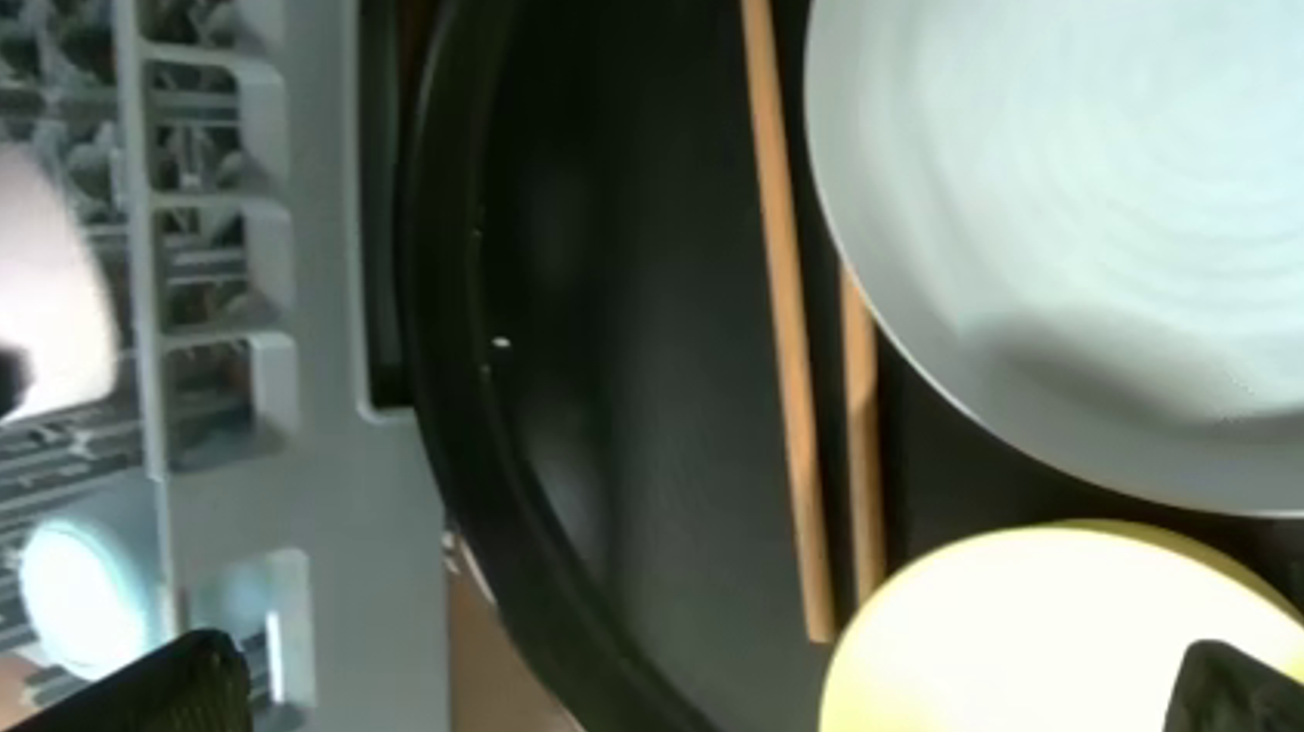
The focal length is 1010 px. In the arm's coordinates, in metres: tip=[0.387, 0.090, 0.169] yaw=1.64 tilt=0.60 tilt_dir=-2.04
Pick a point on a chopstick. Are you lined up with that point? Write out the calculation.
Chopstick: at (761, 57)
Where the gripper would land if lowered straight down: (1066, 384)
Error right in the picture ≈ -0.082 m
Error up in the picture ≈ 0.082 m
Picture right, in the arm's axes = (cos(yaw), sin(yaw)) = (cos(1.64), sin(1.64)) = (-0.069, 0.998)
Picture up, in the arm's axes = (-sin(yaw), cos(yaw)) = (-0.998, -0.069)
Move = error right · picture right + error up · picture up = -0.082 · (-0.069, 0.998) + 0.082 · (-0.998, -0.069) = (-0.076, -0.087) m
Target = tip + move = (0.387, 0.090) + (-0.076, -0.087) = (0.311, 0.003) m
Distance to move = √((-0.076)² + (-0.087)²) = 0.116 m
Lined up (within 0.02 m)? 0.116 ≥ 0.02, so no
